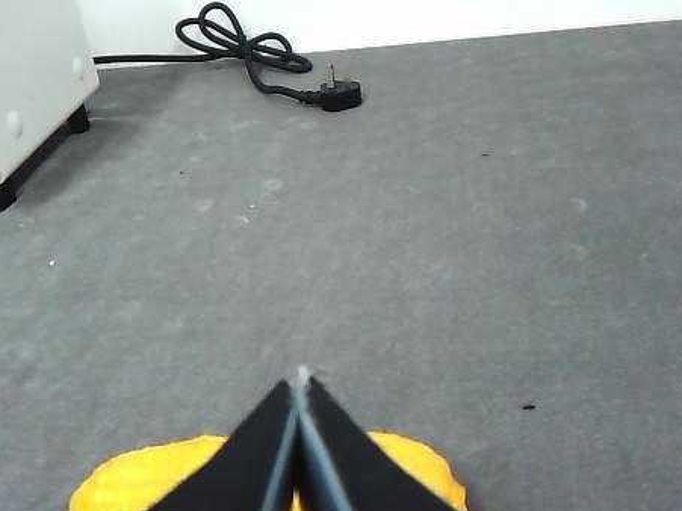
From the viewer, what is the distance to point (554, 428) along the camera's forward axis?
0.903ft

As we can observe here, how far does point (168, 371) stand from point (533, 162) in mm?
287

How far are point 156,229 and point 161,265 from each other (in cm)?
4.5

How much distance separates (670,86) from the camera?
562 millimetres

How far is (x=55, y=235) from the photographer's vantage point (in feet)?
1.462

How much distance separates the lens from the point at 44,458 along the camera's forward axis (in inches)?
11.06

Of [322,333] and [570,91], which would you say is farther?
[570,91]

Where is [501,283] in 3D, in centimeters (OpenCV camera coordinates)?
(8.3, 1.5, 35.9)

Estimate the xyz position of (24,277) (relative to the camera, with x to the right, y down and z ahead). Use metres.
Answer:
(-0.192, 0.013, 0.404)

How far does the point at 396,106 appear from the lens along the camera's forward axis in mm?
588

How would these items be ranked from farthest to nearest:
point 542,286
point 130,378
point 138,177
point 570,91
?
point 570,91, point 138,177, point 542,286, point 130,378

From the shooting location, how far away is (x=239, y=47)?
70.8 cm

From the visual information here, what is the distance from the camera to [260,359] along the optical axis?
32.4 cm

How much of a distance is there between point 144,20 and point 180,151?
0.263 meters

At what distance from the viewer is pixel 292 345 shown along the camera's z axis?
33.1 centimetres

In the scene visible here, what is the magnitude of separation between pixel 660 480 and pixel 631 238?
0.546 feet

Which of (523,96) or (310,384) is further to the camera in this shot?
(523,96)
